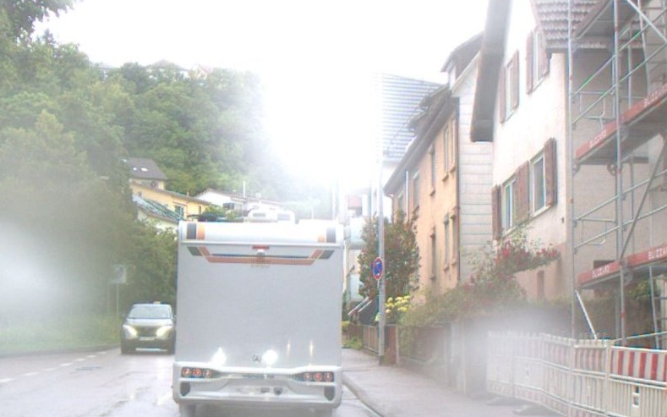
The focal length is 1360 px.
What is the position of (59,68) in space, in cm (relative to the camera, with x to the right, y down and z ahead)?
(-293, -143, 1453)

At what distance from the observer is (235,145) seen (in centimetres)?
1765

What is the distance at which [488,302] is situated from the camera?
89.1ft

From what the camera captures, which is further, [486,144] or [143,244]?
[143,244]

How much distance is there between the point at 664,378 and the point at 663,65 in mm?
9273

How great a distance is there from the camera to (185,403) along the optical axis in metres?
17.4

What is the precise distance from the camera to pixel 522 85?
1278 inches

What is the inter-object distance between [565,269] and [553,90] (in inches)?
147

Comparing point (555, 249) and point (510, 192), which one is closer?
point (555, 249)

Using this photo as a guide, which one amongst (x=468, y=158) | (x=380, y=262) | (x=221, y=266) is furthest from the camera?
(x=468, y=158)

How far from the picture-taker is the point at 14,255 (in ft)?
162

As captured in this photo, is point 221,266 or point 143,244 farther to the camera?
point 143,244

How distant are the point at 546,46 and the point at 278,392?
12.5 m

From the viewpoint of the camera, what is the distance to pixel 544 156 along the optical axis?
29.1 meters

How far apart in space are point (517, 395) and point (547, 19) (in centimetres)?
914

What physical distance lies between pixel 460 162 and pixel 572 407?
2374 cm

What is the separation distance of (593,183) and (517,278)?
2.37 m

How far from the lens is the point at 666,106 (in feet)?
63.7

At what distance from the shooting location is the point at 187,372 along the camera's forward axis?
17.3 m

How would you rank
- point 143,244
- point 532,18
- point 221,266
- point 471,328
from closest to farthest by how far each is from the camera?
point 221,266
point 471,328
point 532,18
point 143,244

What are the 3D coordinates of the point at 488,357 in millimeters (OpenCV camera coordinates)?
(2705, 2501, 24234)

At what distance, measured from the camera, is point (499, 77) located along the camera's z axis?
35.3 meters

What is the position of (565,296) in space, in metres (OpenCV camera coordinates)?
(4.13, 1.52, 24.84)
